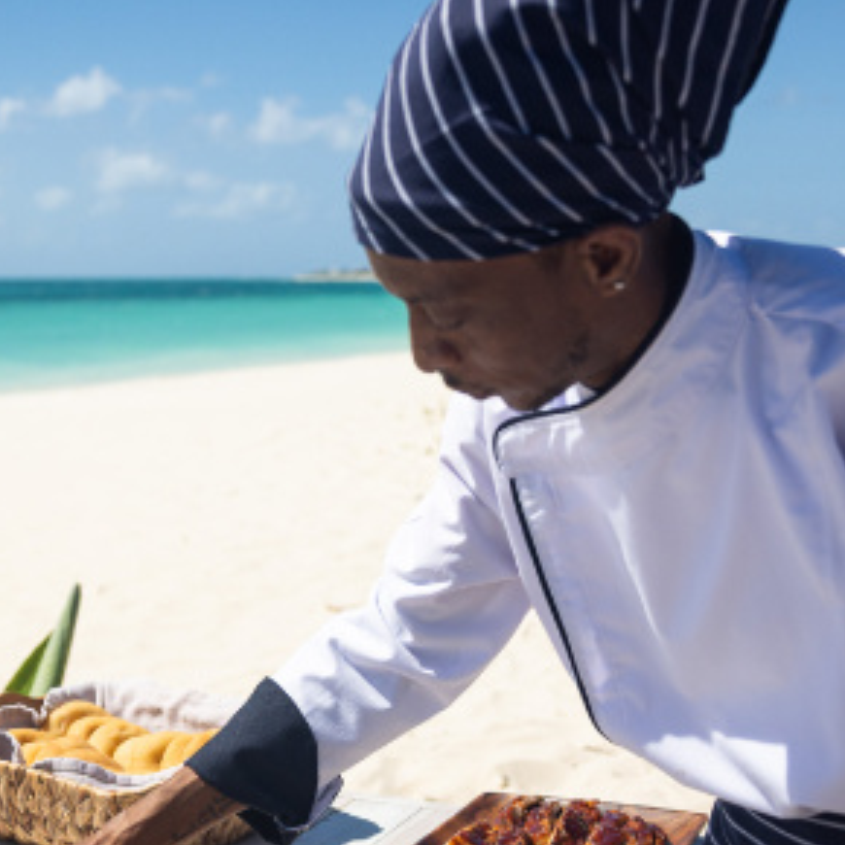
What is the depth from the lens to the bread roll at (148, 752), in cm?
234.7
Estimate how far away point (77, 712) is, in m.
2.551
